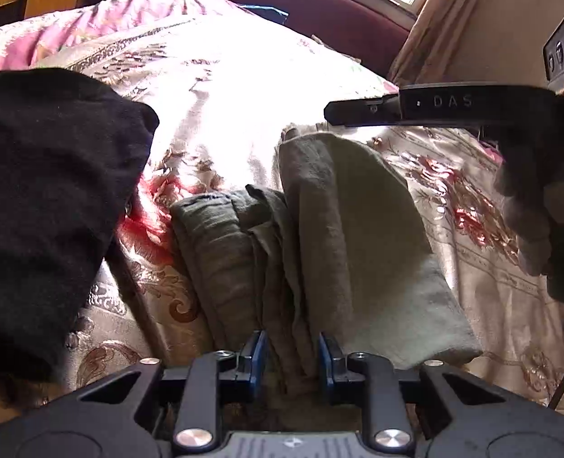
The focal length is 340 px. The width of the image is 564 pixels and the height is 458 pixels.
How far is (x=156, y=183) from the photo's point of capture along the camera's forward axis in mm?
253

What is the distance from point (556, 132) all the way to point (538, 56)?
2534 millimetres

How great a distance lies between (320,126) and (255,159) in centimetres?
17.8

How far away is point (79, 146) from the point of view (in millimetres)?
201

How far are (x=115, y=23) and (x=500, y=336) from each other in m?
0.834

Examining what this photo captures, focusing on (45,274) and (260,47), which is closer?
(45,274)

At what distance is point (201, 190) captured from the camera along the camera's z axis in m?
0.266

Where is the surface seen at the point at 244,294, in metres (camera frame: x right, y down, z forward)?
(-0.020, 0.034, 0.174)

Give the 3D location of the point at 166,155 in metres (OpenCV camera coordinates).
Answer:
(-0.100, -0.065, 0.278)

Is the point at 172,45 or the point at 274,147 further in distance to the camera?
the point at 172,45

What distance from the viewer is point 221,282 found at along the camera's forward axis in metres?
0.181

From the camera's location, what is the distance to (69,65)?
0.333 m

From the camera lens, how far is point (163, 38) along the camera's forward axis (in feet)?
1.697

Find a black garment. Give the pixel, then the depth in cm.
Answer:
[18,194], 15.1 cm

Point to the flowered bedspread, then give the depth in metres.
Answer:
(222, 94), 0.402 metres

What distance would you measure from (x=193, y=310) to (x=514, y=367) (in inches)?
13.71

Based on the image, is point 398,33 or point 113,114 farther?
point 398,33

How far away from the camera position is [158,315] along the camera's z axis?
19.0cm

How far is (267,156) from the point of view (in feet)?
1.092
